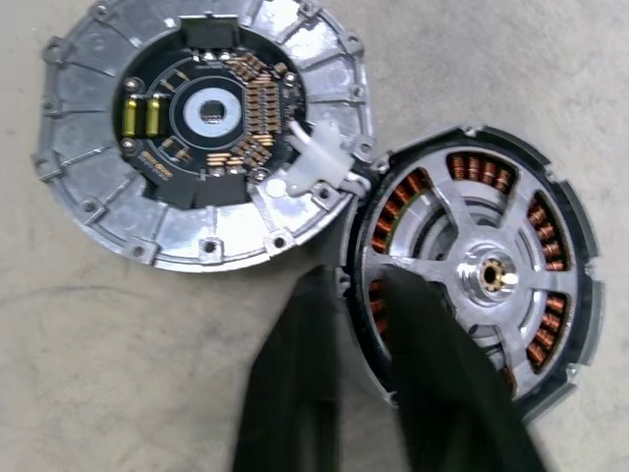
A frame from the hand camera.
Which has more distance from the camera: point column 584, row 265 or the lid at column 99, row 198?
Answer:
point column 584, row 265
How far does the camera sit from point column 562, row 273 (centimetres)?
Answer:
11.8 centimetres
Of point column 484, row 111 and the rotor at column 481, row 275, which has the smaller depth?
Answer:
the rotor at column 481, row 275
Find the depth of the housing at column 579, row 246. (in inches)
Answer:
4.8 inches
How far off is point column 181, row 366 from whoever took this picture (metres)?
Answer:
0.117 metres
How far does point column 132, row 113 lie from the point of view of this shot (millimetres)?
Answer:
106 millimetres
